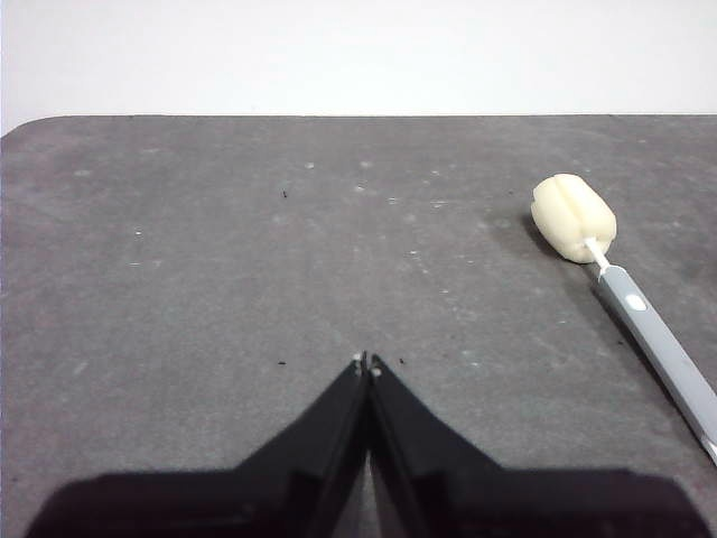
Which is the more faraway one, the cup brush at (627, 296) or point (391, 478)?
the cup brush at (627, 296)
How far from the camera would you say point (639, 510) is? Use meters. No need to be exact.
0.05 m
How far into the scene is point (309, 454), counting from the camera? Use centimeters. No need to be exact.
8 cm
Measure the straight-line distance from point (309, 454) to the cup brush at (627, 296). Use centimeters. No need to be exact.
32 cm
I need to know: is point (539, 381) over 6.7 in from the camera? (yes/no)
yes
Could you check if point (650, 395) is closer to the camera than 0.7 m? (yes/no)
yes
